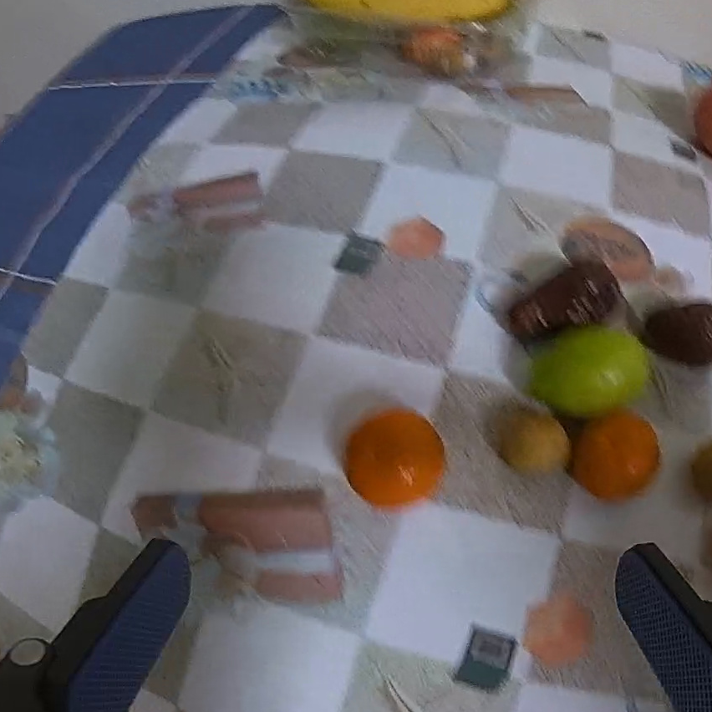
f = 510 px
If I poke the right side of the small orange at (396, 451), as seen in the image, does it move closer to the small yellow fruit at (536, 444)?
No
If the image is cropped to the columns between its left edge and the small orange at (396, 451)'s center, is the small yellow fruit at (536, 444)'s center inside the crop?
No
Which border of the image, left or right, is farther from the green fruit at (596, 368)?
Left
